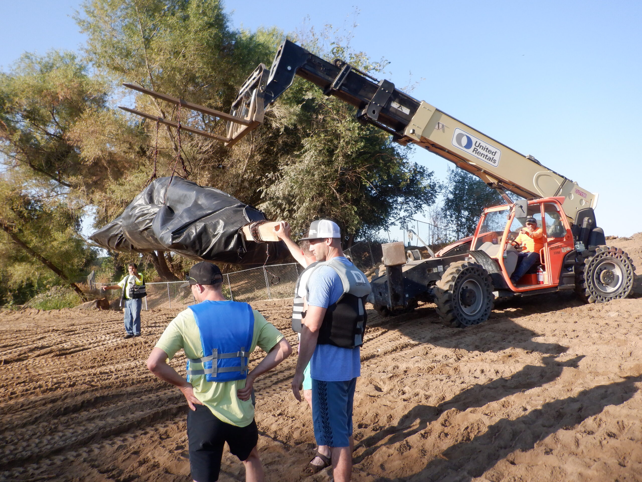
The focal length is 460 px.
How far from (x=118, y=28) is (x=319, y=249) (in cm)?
1919

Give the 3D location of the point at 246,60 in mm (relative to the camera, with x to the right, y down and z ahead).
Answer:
(-3084, -7520, 19141)

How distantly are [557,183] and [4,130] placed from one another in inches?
869

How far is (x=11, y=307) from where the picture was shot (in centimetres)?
1923

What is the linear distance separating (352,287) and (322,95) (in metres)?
14.8

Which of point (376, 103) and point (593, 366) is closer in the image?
point (593, 366)

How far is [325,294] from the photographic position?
292cm

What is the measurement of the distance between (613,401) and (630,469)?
1.36 m

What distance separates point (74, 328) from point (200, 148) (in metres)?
8.91

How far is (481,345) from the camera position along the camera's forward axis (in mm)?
6859

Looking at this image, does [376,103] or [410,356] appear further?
[376,103]

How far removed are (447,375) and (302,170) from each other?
1176cm

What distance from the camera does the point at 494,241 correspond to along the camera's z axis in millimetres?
9438

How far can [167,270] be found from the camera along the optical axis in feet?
67.1

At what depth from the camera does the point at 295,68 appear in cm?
707

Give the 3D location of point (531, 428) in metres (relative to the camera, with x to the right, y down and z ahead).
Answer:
(1.74, 1.54, 3.80)

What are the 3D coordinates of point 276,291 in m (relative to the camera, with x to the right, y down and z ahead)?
(-1.46, 1.67, 15.30)

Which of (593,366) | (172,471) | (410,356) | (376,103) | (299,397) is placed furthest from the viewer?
(376,103)

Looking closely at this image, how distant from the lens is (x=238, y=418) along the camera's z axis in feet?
8.52

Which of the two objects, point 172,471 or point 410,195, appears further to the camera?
point 410,195

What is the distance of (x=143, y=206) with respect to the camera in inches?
199

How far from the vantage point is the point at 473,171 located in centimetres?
888

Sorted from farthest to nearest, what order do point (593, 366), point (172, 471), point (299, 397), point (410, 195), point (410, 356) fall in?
point (410, 195) → point (410, 356) → point (593, 366) → point (172, 471) → point (299, 397)
